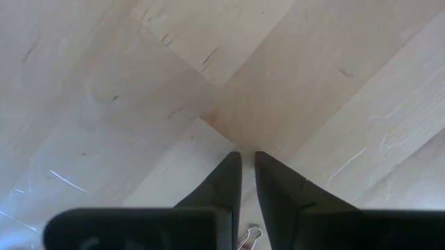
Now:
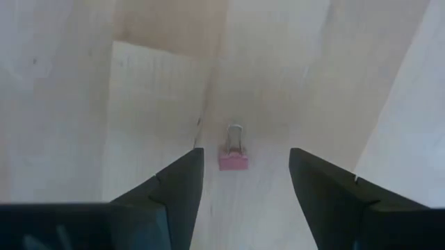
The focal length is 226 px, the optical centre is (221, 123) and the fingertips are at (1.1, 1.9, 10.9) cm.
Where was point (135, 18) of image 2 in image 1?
[229, 109]
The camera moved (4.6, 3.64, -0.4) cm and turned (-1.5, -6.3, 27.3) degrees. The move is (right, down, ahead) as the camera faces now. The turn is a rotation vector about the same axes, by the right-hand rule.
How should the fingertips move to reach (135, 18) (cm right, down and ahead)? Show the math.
Same point in image 1: (229, 109)
Lens distortion: small
With the camera's turn undone = (229, 109) rotated by (1.5, 6.3, -27.3) degrees = (244, 95)
Disparity in x = 244 - 135 = 109 px
Pixels from centre = 244 - 221 = 23 px
Depth = (focal length · move right - pixels from centre · move ahead) / disparity = (226 · 4.6 - 23 · (-0.4)) / 109 = (1039.6 - (-9.2)) / 109 = 1048.8 / 109 = 9.6 cm
Right of the camera = (x - centre x) · depth / focal length = (135 - 221) · 9.6 / 226 = -3.7 cm
Down from the camera = (y - centre y) · depth / focal length = (18 - 123) · 9.6 / 226 = -4.5 cm
From the fingertips = (right, down, depth) - fingertips = (-3.7, -4.5, 9.6) - (1.1, 1.9, 10.9) = (-4.8, -6.4, -1.3) cm
If I closed now, would that point be between the fingertips? no
